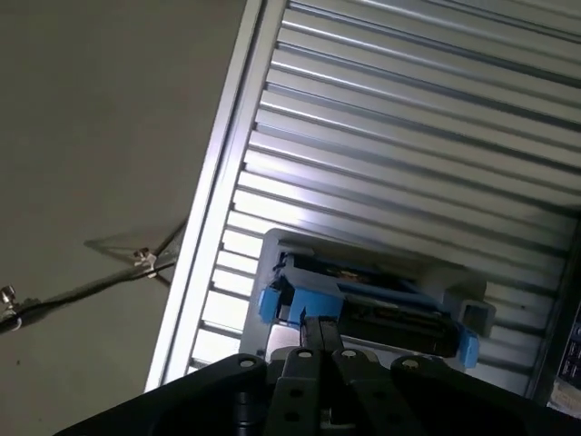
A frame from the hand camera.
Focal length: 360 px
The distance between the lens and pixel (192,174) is 1164 millimetres.
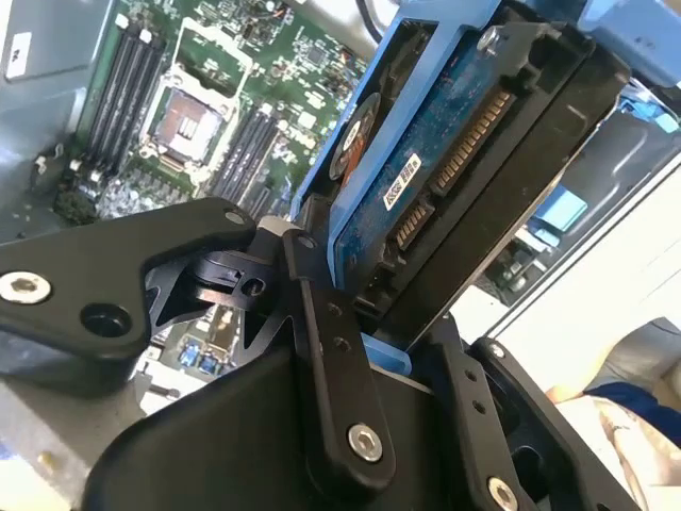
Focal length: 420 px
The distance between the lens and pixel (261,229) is 121 millimetres.
